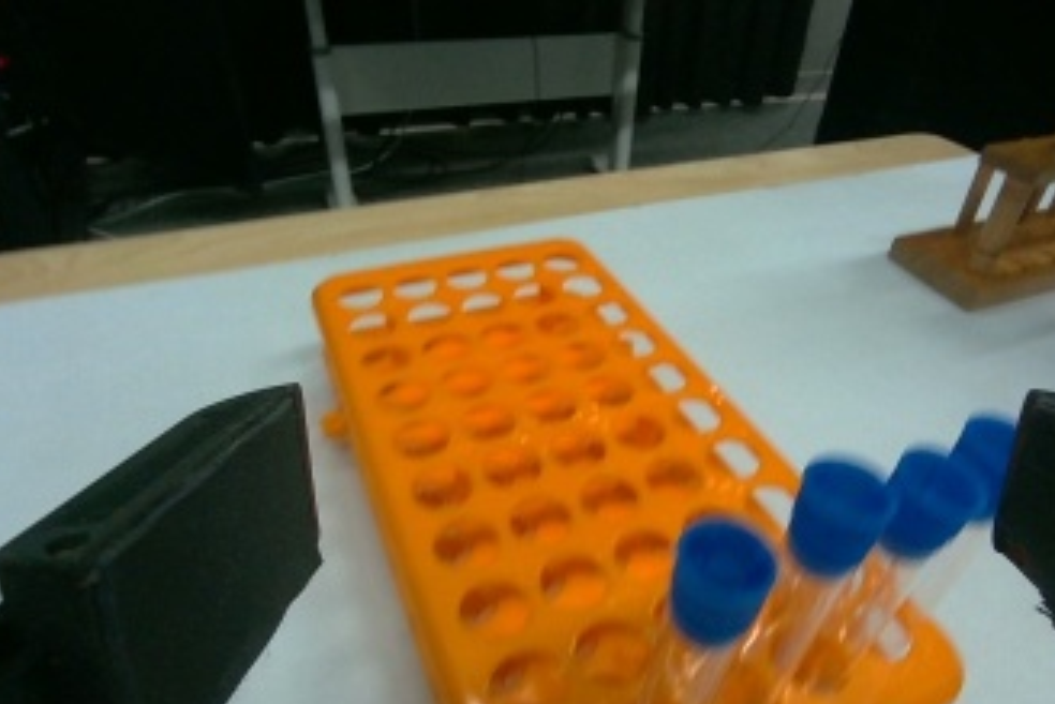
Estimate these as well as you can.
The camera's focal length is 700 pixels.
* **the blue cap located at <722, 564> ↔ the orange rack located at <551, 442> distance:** 4.7 inches
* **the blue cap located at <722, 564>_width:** 0.6 inches
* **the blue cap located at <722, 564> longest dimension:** 0.8 inches
